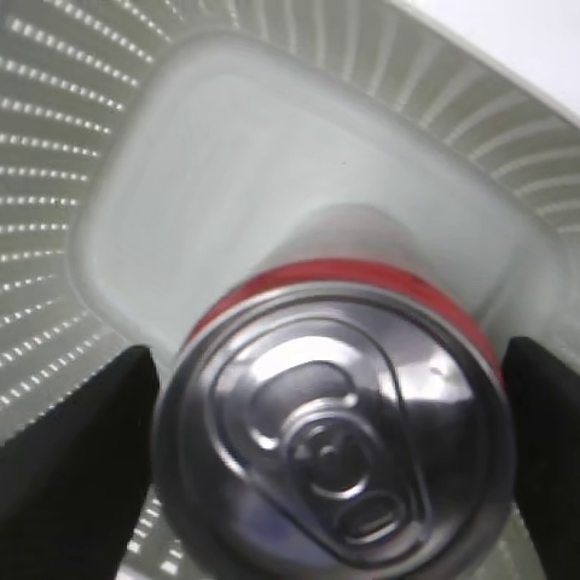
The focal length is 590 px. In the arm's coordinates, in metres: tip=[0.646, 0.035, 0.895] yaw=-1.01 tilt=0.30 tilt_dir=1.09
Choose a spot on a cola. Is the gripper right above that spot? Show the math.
Cola: pixel (334, 436)
Where the gripper would land: (330, 392)
Offset right in the image ≈ 0.005 m
Offset up in the image ≈ 0.005 m, ignoring height (the point only appears below the landing spot because of the viewpoint)
Image right, in the arm's axes = (cos(yaw), sin(yaw)) = (cos(-1.01), sin(-1.01)) = (0.532, -0.847)
Image up, in the arm's axes = (-sin(yaw), cos(yaw)) = (0.847, 0.532)
Move = offset right × image right + offset up × image up = 0.005 × (0.532, -0.847) + 0.005 × (0.847, 0.532) = (0.007, -0.002) m
Target = tip + move = (0.646, 0.035) + (0.007, -0.002) = (0.653, 0.033) m
Length of the move = √(0.007² + (-0.002)²) = 0.007 m
Lined up (within 0.02 m)? 0.007 < 0.02, so yes
